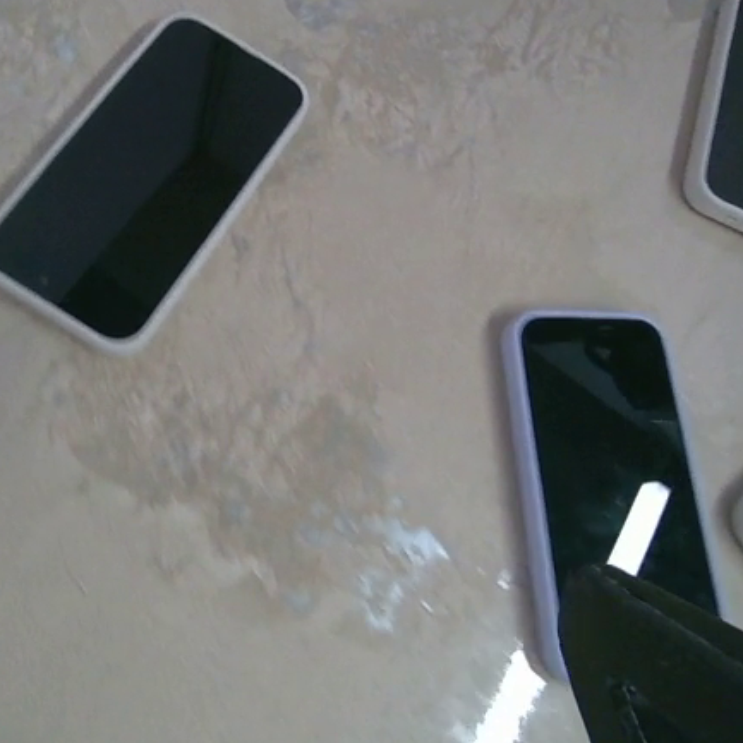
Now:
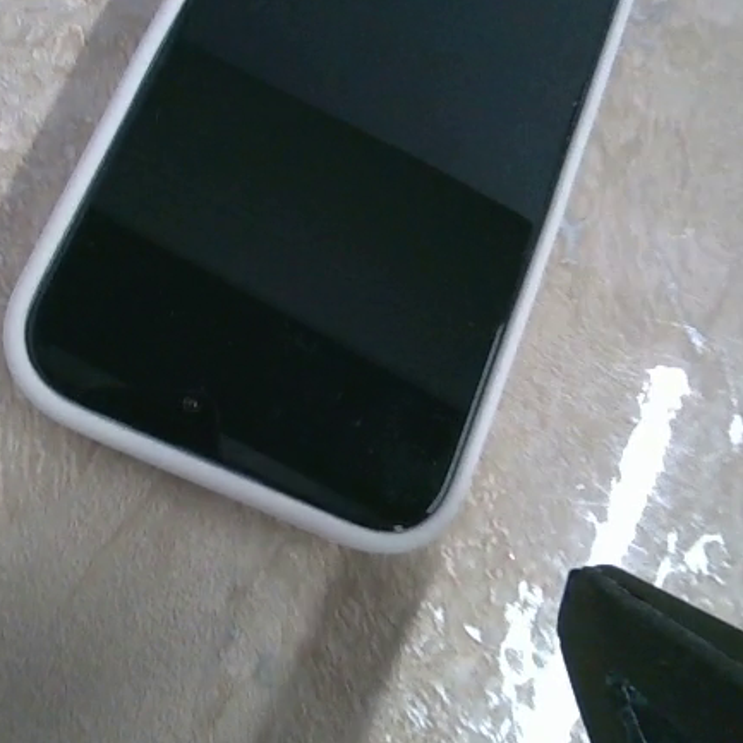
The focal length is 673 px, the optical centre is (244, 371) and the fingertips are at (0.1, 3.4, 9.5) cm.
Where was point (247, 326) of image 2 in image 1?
[73, 256]
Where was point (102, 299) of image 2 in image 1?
[17, 237]
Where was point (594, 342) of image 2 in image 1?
[242, 295]
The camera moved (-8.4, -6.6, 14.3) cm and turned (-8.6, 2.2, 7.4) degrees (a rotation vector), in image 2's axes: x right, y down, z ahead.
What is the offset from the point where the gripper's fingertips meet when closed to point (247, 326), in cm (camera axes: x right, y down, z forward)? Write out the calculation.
In image 1: (73, 256)
Lens distortion: small
With the camera's turn undone = (73, 256) rotated by (8.6, -2.2, -7.4) degrees = (18, 173)
Parallax in x = 18 - 247 = -229 px
Pixels from centre = 18 - 244 = -226 px
Depth = (focal length * move right - pixels from centre * move ahead) / parallax = (673 * (-8.4) - (-226) * 14.3) / (-229) = (-5653.2 - (-3231.8)) / (-229) = -2421.4 / (-229) = 10.6 cm
Right of the camera = (x - centre x) * depth / focal length = (247 - 244) * 10.6 / 673 = 0.0 cm
Down from the camera = (y - centre y) * depth / focal length = (326 - 371) * 10.6 / 673 = -0.7 cm
Offset = (right, down, depth) - fingertips = (0.0, -0.7, 10.6) - (0.1, 3.4, 9.5) = (-0.1, -4.1, 1.1) cm
Would closing now pinch that exact spot? no
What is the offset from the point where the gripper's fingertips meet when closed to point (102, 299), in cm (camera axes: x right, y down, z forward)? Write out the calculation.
In image 1: (17, 237)
Lens distortion: small
With the camera's turn undone = (17, 237) rotated by (8.6, -2.2, -7.4) degrees = (-45, 160)
Parallax in x = -45 - 102 = -147 px
Pixels from centre = -45 - 244 = -289 px
Depth = (focal length * move right - pixels from centre * move ahead) / parallax = (673 * (-8.4) - (-289) * 14.3) / (-147) = (-5653.2 - (-4132.7)) / (-147) = -1520.5 / (-147) = 10.3 cm
Right of the camera = (x - centre x) * depth / focal length = (102 - 244) * 10.3 / 673 = -2.2 cm
Down from the camera = (y - centre y) * depth / focal length = (299 - 371) * 10.3 / 673 = -1.1 cm
Offset = (right, down, depth) - fingertips = (-2.2, -1.1, 10.3) - (0.1, 3.4, 9.5) = (-2.3, -4.5, 0.8) cm
Would closing now pinch that exact spot? no
